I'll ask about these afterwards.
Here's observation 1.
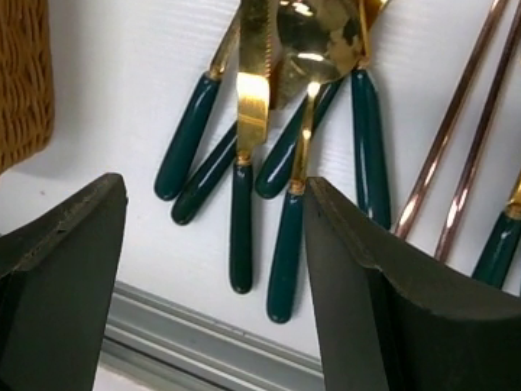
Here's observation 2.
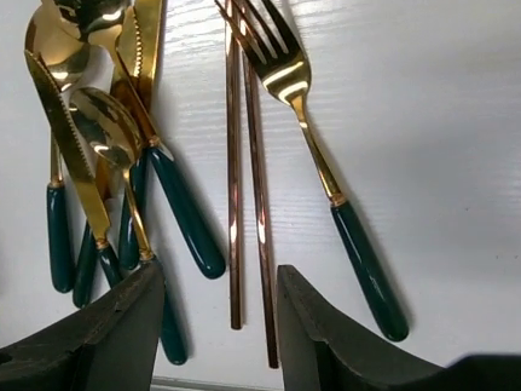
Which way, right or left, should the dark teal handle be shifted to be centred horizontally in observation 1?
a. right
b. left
a.
